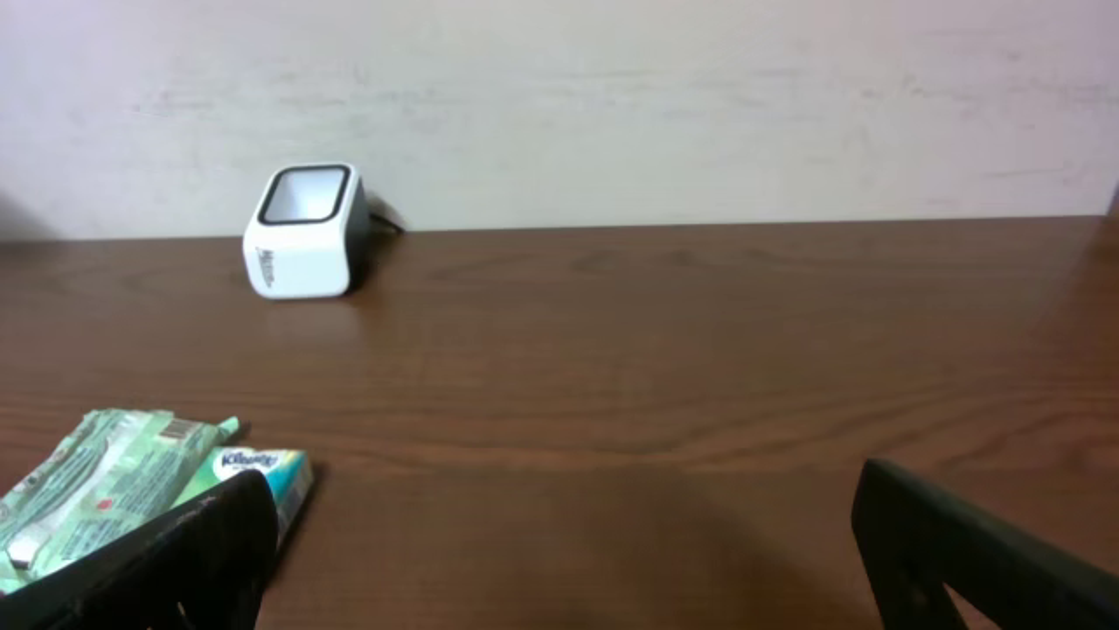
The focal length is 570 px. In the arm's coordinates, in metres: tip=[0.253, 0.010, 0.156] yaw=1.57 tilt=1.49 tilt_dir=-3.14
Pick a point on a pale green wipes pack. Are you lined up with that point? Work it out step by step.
Pale green wipes pack: at (107, 483)
Where the gripper would land if lowered straight down: below the image
Gap right in the image ≈ -0.229 m
Gap up in the image ≈ 0.135 m
Image right, in the arm's axes = (cos(yaw), sin(yaw)) = (cos(1.57), sin(1.57)) = (0.001, 1.000)
Image up, in the arm's axes = (-sin(yaw), cos(yaw)) = (-1.000, 0.001)
Move = gap right · image right + gap up · image up = -0.229 · (0.001, 1.000) + 0.135 · (-1.000, 0.001) = (-0.135, -0.229) m
Target = tip + move = (0.253, 0.010) + (-0.135, -0.229) = (0.118, -0.219) m
Distance to move = √((-0.135)² + (-0.229)²) = 0.266 m
Lined up (within 0.02 m)? 0.266 ≥ 0.02, so no
